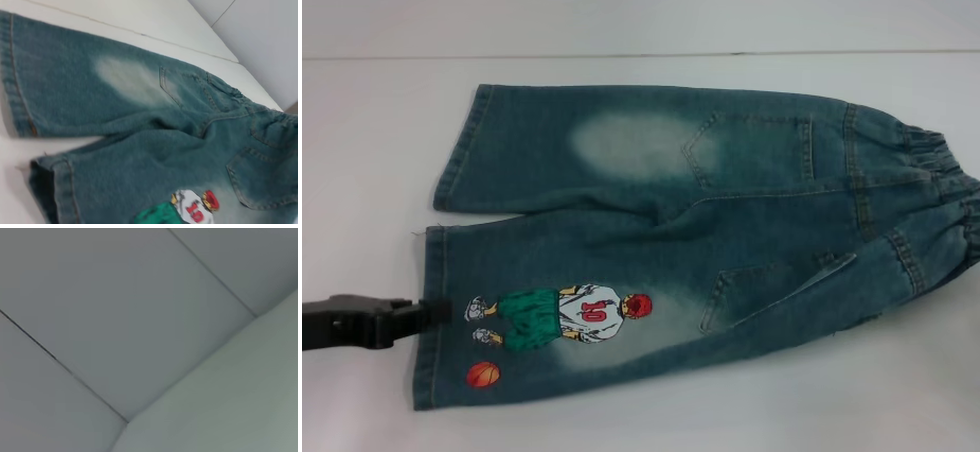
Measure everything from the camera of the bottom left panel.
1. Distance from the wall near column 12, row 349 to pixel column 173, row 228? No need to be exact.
approx. 16 inches
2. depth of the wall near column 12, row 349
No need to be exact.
approx. 51 inches
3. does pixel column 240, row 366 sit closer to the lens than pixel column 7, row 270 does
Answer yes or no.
yes
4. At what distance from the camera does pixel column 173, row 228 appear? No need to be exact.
approx. 45 inches
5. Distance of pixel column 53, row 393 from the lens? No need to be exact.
approx. 52 inches
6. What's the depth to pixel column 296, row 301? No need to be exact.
approx. 41 inches
